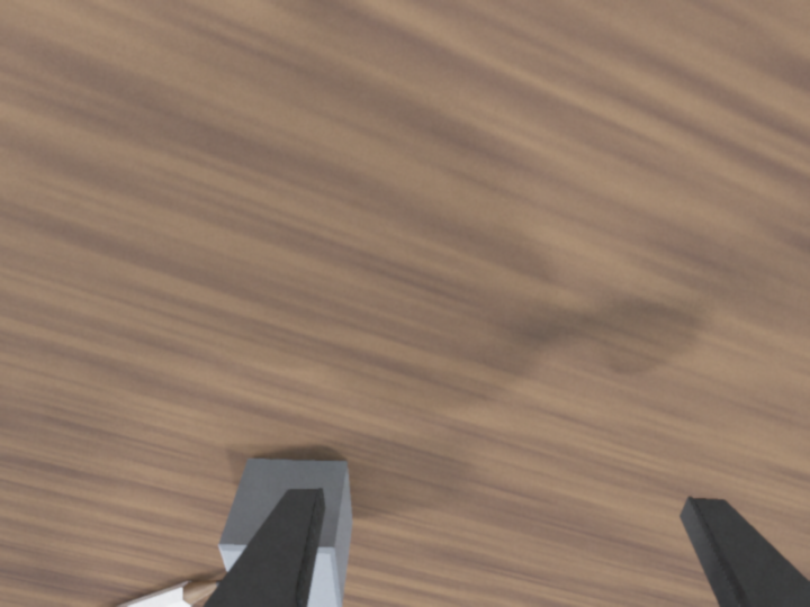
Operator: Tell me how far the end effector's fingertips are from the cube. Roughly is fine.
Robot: 86 mm
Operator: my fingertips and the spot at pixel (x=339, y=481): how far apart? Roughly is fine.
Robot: 70 mm
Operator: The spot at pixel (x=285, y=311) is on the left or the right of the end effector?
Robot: left
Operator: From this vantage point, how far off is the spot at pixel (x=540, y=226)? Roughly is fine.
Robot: 144 mm
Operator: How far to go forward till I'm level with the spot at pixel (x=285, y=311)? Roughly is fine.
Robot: 43 mm
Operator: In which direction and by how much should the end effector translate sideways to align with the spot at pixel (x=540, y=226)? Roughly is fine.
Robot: right by 10 mm
